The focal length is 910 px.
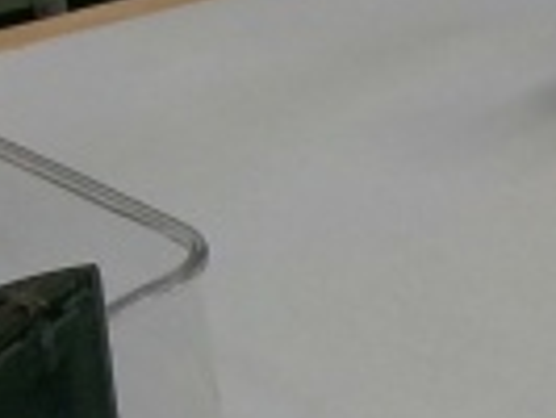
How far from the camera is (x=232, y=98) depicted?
42.3 centimetres

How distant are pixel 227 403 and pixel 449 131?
0.602 ft

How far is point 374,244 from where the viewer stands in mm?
302

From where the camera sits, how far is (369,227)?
1.027 ft

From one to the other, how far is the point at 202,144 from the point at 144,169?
0.096 feet

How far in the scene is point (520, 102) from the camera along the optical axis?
401 millimetres

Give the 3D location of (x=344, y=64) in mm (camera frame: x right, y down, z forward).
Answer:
(35, -70, 455)

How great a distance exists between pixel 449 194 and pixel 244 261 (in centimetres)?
8.2

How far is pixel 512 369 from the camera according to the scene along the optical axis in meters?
0.239

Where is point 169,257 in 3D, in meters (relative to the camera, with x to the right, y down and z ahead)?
(-0.017, 0.008, 0.158)

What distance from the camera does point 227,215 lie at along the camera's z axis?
1.076ft

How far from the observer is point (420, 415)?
0.746 ft

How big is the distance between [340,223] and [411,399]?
9.5cm

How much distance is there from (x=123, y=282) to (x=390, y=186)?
180mm

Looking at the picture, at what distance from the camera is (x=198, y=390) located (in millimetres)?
158

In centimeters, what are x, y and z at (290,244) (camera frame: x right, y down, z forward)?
(0.5, 1.2, 30.6)

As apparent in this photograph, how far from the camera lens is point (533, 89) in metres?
0.413

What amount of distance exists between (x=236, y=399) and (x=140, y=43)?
297 mm
